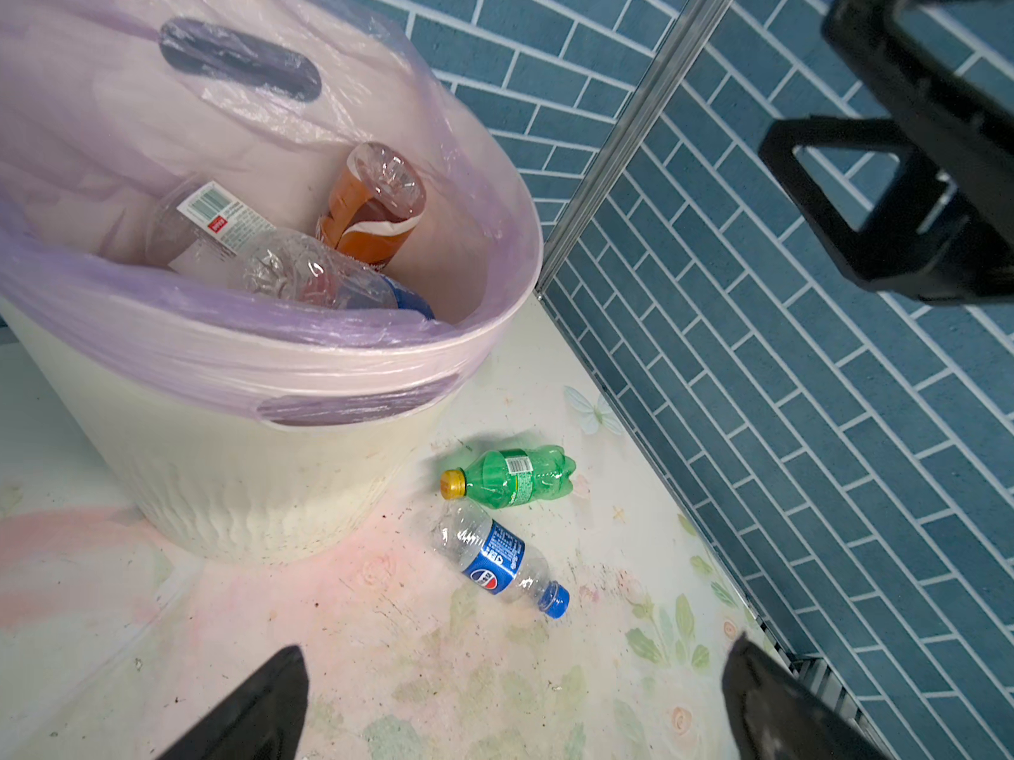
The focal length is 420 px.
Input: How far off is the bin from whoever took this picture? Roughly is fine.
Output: 167 millimeters
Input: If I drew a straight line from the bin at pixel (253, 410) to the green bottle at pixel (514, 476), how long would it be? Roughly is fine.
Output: 321 millimeters
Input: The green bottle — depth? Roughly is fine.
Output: 464 millimeters
